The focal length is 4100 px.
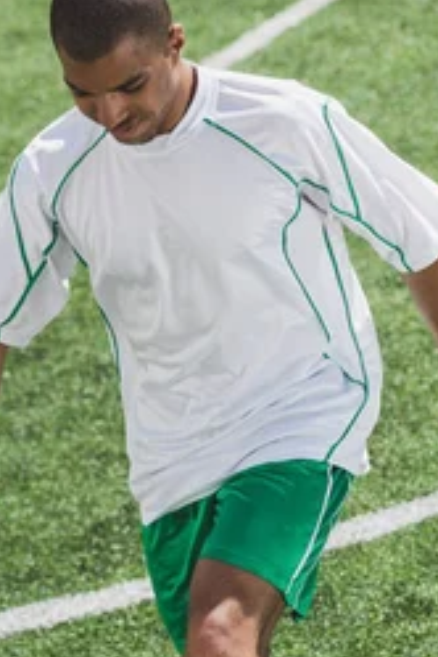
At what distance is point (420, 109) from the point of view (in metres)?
16.0

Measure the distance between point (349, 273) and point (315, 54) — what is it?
838 cm

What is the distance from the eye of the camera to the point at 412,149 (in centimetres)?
1546

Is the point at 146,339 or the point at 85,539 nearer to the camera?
the point at 146,339

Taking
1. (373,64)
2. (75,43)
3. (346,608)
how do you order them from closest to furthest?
(75,43), (346,608), (373,64)

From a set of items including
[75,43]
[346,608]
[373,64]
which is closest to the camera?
[75,43]

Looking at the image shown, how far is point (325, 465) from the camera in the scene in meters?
8.50

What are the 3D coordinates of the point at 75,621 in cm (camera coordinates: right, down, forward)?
(-39, 80, 1119)

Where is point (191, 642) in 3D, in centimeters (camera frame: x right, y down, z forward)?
(-5, 61, 799)

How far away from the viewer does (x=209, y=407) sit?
847 cm

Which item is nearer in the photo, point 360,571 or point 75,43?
point 75,43

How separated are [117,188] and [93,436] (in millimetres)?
4551

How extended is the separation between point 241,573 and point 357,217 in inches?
31.7

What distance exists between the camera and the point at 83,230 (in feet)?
27.8

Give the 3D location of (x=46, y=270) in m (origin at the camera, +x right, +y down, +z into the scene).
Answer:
(-0.36, -0.12, 8.66)

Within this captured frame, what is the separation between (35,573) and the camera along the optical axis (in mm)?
11648

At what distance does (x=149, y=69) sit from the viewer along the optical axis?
25.9ft

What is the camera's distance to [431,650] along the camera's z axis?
34.4 feet

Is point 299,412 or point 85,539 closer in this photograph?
point 299,412

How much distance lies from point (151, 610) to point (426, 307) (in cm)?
280

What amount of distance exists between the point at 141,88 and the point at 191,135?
0.37 metres

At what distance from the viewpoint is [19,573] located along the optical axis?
1168 cm

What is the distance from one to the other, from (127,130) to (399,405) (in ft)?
15.4
